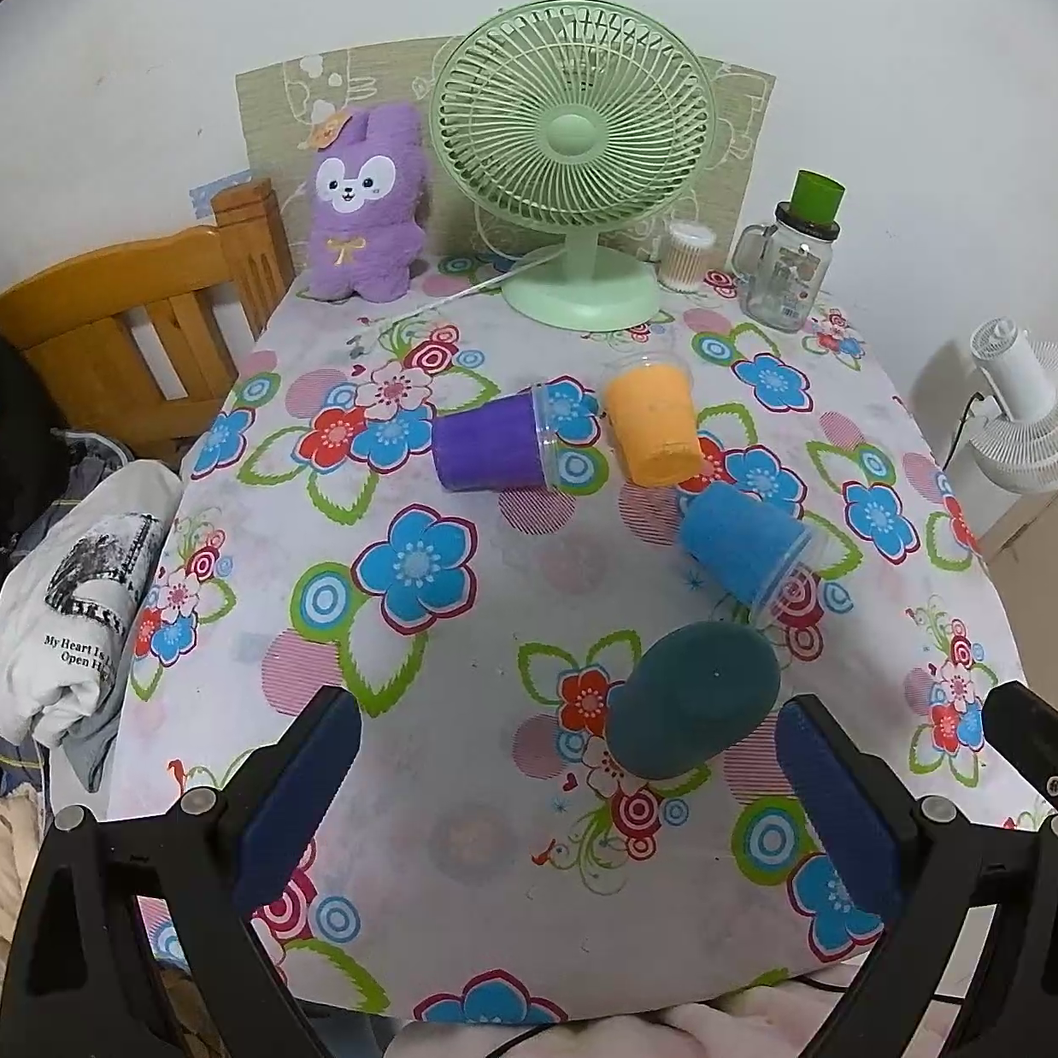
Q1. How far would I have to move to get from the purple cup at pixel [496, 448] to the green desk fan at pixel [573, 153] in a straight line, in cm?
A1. They're about 23.2 cm apart.

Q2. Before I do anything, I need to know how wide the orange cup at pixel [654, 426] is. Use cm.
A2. 6.3 cm wide.

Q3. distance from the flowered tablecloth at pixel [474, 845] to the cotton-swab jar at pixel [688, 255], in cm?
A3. My estimate is 58.9 cm.

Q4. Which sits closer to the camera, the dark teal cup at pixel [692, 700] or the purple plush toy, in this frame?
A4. The dark teal cup is nearer.

